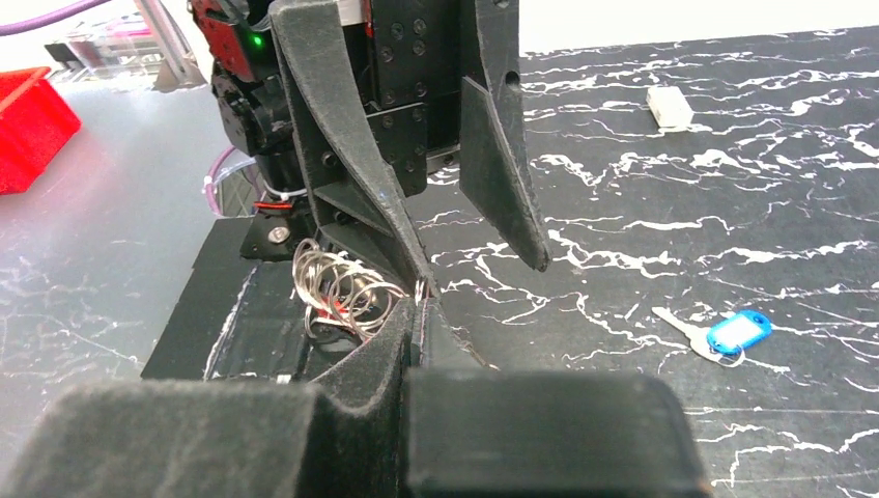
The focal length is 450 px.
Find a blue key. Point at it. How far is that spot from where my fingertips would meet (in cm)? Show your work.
Where the fingertips would meet: at (416, 307), depth ~ 14.9 cm
Blue key: at (745, 327), depth ~ 30.8 cm
Ahead = object depth - fingertip depth = 30.8 - 14.9 = 15.9 cm
Right of the fingertips ~ 21.9 cm
Down from the fingertips ~ 3.3 cm
Straight-line distance = sqrt(ahead**2 + right**2 + down**2) = sqrt(15.9**2 + 21.9**2 + 3.3**2) = 27.3 cm
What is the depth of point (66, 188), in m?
0.515
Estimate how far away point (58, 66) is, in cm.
75.5
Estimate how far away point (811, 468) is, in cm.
25.0
